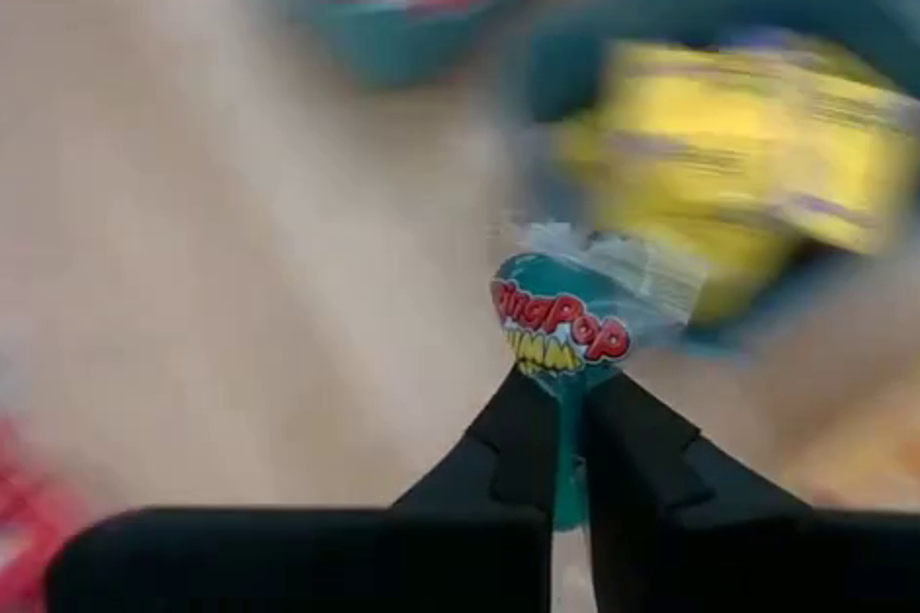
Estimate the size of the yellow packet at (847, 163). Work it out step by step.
Real span ≈ 5.8 cm
Opposite edges: (790, 147), (917, 183)
Span in pixels = √((917 − 790)² + (183 − 147)²) = 132 px
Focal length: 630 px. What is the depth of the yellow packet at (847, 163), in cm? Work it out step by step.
Distance from the camera = focal length × real span / span in pixels = 630 × 5.8 / 132 = 27.7 cm
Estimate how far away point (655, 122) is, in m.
0.268
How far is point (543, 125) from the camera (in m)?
0.301
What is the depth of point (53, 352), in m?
0.270
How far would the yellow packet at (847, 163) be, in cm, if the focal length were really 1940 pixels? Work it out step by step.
Distance from the camera = focal length × real span / span in pixels = 1940 × 5.8 / 132 = 85.2 cm
